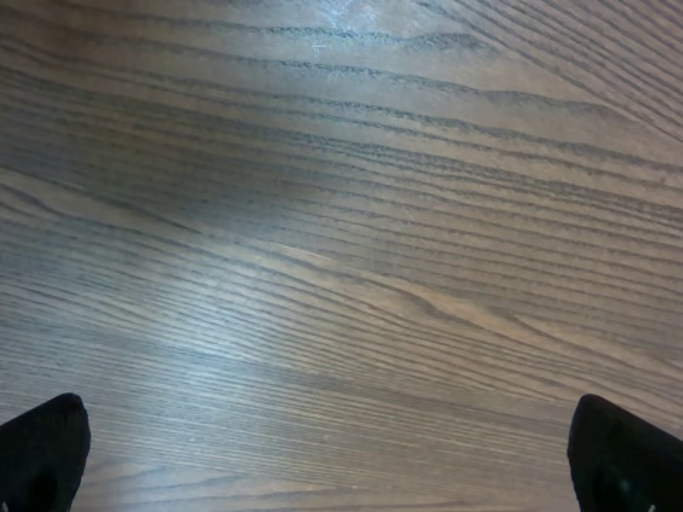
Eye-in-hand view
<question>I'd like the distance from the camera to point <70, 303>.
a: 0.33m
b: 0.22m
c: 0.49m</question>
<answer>b</answer>
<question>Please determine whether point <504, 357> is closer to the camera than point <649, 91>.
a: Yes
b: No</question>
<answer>b</answer>
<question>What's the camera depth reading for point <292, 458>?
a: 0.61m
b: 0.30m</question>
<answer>b</answer>
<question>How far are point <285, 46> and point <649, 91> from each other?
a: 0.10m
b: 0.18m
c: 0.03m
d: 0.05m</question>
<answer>b</answer>
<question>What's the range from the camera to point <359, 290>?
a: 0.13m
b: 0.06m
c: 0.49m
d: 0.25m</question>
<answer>d</answer>
